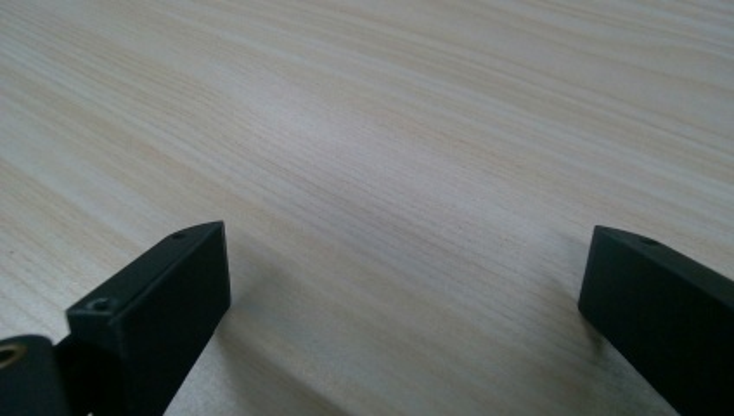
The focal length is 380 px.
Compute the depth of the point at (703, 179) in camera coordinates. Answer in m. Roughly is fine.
I'd say 0.11 metres.
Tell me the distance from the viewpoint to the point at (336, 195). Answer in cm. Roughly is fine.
Roughly 11 centimetres.
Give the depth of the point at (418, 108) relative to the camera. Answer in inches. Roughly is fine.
Estimated at 5 inches.
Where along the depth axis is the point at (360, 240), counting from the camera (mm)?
I'd say 104 millimetres.
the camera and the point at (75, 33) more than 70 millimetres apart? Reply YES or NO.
YES
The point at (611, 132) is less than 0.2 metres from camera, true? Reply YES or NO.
YES
